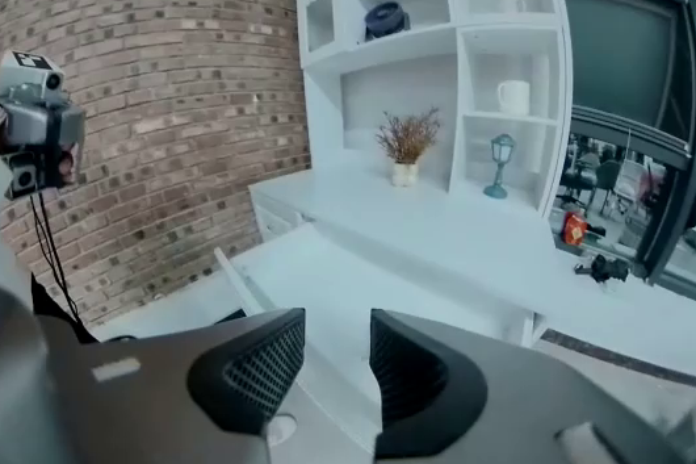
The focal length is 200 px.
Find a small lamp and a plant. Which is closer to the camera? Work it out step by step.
Small lamp: pixel (504, 143), depth ≈ 44.3 cm
Plant: pixel (406, 138), depth ≈ 57.3 cm
Compare the depths: 44.3 < 57.3
Closer: small lamp
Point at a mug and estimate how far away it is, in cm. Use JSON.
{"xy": [511, 104], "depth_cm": 39.3}
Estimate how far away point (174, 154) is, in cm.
65.3
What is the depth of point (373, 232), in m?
0.429
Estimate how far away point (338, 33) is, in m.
0.615
